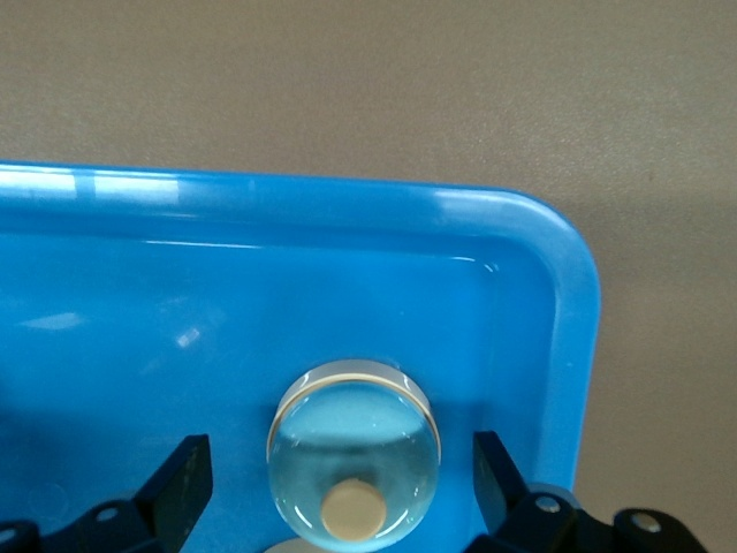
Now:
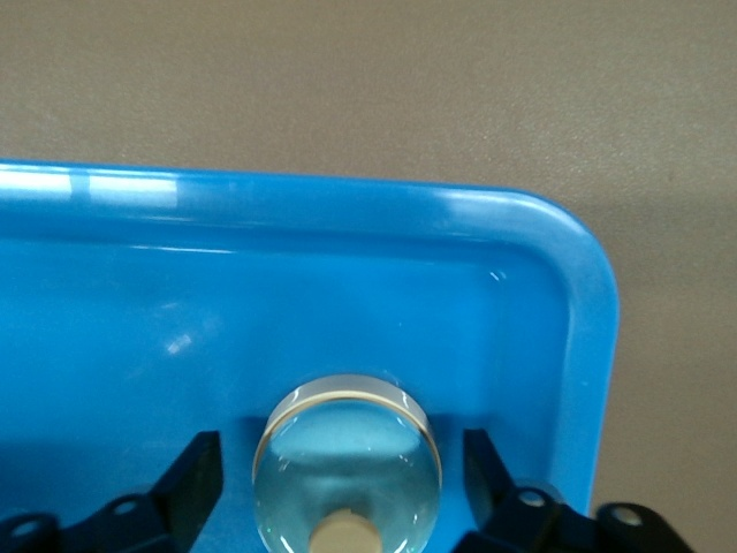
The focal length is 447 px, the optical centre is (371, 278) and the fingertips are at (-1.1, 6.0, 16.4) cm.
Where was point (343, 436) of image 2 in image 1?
[351, 414]
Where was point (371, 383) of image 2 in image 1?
[375, 366]
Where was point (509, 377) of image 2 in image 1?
[502, 362]
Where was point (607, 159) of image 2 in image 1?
[592, 160]
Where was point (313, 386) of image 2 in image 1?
[321, 370]
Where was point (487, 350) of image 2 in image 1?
[482, 337]
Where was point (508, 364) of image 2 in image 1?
[501, 350]
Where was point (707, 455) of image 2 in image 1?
[686, 434]
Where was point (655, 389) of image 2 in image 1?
[637, 373]
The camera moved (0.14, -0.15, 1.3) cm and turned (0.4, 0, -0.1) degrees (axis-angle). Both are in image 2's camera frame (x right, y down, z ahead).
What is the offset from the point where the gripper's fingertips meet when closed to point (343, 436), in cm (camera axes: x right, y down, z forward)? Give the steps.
Match in image 1: (351, 414)
Lens distortion: small
With the camera's turn undone = (351, 414) rotated by (-0.4, 0, 0.1) degrees = (351, 417)
Disparity in y = 417 - 436 = -19 px
Pixels from centre = 417 - 278 = 139 px
Depth = (focal length * move down - pixels from centre * move ahead) / disparity = (447 * (-0.15) - 139 * 1.3) / (-19) = (-67.05 - 180.7) / (-19) = -247.75 / (-19) = 13.0 cm
Right of the camera = (x - centre x) * depth / focal length = (343 - 371) * 13.0 / 447 = -0.8 cm
Down from the camera = (y - centre y) * depth / focal length = (436 - 278) * 13.0 / 447 = 4.6 cm
Offset = (right, down, depth) - fingertips = (-0.8, 4.6, 13.0) - (-1.1, 6.0, 16.4) = (0.3, -1.4, -3.4) cm
If I closed now, would that point be between the fingertips? maybe
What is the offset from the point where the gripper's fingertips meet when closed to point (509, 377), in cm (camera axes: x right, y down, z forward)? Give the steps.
Match in image 1: (502, 362)
Lens distortion: small
With the camera's turn undone = (502, 362) rotated by (-0.4, 0, 0.1) degrees = (502, 365)
Disparity in y = 365 - 377 = -12 px
Pixels from centre = 365 - 278 = 87 px
Depth = (focal length * move down - pixels from centre * move ahead) / disparity = (447 * (-0.15) - 87 * 1.3) / (-12) = (-67.05 - 113.1) / (-12) = -180.15 / (-12) = 15.0 cm
Right of the camera = (x - centre x) * depth / focal length = (509 - 371) * 15.0 / 447 = 4.6 cm
Down from the camera = (y - centre y) * depth / focal length = (377 - 278) * 15.0 / 447 = 3.3 cm
Offset = (right, down, depth) - fingertips = (4.6, 3.3, 15.0) - (-1.1, 6.0, 16.4) = (5.7, -2.7, -1.4) cm
If I closed now, would that point be between the fingertips? no
